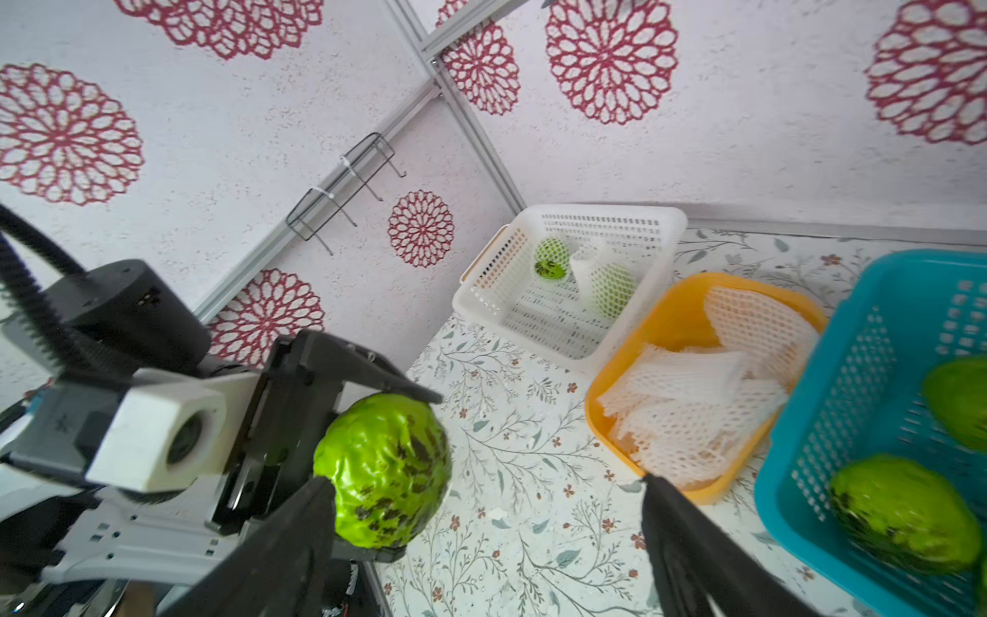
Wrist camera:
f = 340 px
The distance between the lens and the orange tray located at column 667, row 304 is 45.6cm.
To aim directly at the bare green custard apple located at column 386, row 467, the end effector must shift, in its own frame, down.
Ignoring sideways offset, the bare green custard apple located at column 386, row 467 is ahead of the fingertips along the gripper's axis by 4.2cm.
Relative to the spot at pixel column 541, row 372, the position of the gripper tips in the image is lower.
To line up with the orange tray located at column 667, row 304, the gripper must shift right.
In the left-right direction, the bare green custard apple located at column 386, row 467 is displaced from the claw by 4.6cm to the left.
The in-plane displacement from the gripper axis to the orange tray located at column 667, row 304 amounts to 23.2cm to the right and 11.8cm down.
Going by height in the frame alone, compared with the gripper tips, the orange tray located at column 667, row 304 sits higher.
